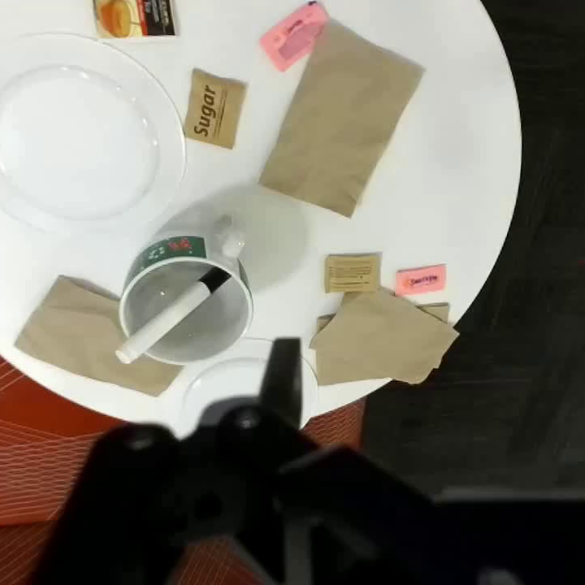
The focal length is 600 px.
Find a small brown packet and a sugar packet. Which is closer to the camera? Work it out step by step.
Small brown packet: at (352, 273), depth ≈ 67.7 cm
Sugar packet: at (214, 110), depth ≈ 54.9 cm
Compare the depths: 54.9 < 67.7
Closer to the camera: sugar packet
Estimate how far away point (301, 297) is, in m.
0.682
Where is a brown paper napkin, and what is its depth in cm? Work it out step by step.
Pixel: (67, 333)
Edge pixels: (35, 308), (179, 375)
Apparent span = √((179 − 35)² + (375 − 308)²) = 159 px
True span ≈ 16.9 cm
Depth = focal length × true span / apparent span = 600 × 16.9 / 159 = 63.8 cm
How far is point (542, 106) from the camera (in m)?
1.385
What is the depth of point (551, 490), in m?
2.216
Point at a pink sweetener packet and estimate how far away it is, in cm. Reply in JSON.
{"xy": [294, 34], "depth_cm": 53.2}
